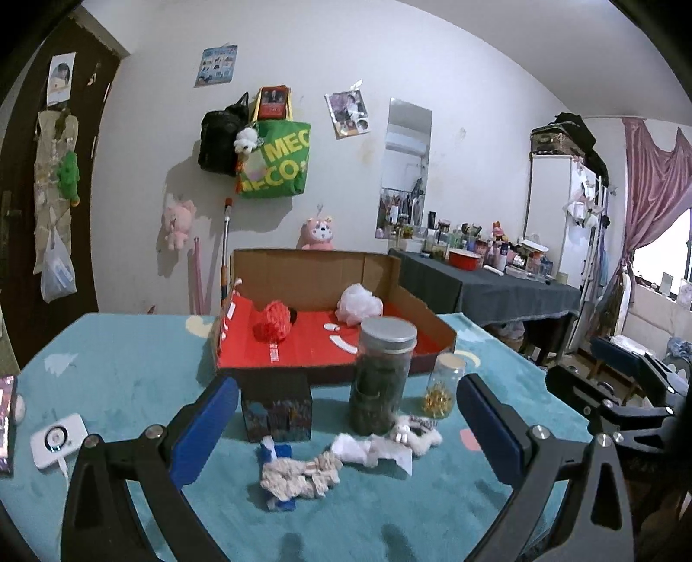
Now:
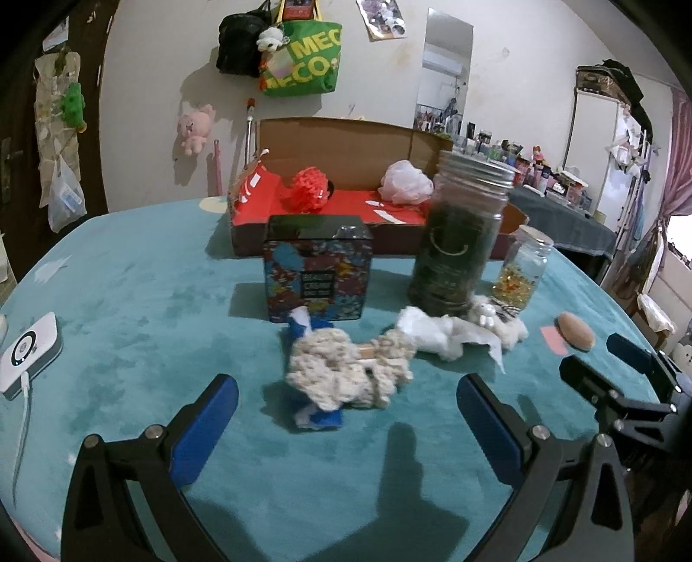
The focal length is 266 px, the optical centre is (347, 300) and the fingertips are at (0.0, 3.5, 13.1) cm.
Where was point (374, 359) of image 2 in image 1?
[314, 470]
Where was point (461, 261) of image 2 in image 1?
[377, 401]
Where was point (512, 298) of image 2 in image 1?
[434, 411]
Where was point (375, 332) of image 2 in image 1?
[319, 450]
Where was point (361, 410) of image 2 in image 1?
[307, 500]
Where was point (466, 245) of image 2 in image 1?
[379, 392]
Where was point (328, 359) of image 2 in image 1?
[283, 474]
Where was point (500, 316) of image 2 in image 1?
[416, 431]
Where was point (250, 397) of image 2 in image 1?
[239, 491]
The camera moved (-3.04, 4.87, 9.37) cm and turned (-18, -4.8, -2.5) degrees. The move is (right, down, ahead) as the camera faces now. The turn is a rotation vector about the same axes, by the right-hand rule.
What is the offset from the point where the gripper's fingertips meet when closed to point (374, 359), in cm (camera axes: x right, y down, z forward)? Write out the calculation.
In image 1: (314, 470)
Lens distortion: too large to triangulate
Depth ≈ 14.0 cm
Right of the camera = (x - centre x) * depth / focal length = (374 - 347) * 14.0 / 266 = 1.4 cm
Down from the camera = (y - centre y) * depth / focal length = (359 - 300) * 14.0 / 266 = 3.1 cm
Offset = (right, down, depth) - fingertips = (1.4, 3.1, 14.0) - (0.0, 3.5, 13.1) = (1.4, -0.4, 0.9) cm
Between the fingers? maybe
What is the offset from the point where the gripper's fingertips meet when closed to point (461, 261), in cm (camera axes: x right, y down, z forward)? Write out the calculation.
In image 1: (377, 401)
Lens distortion: too large to triangulate
Depth ≈ 17.4 cm
Right of the camera ≈ 8.1 cm
Down from the camera ≈ -2.7 cm
Offset = (right, down, depth) - fingertips = (8.1, -2.7, 17.4) - (0.0, 3.5, 13.1) = (8.1, -6.2, 4.3) cm
Between the fingers? no
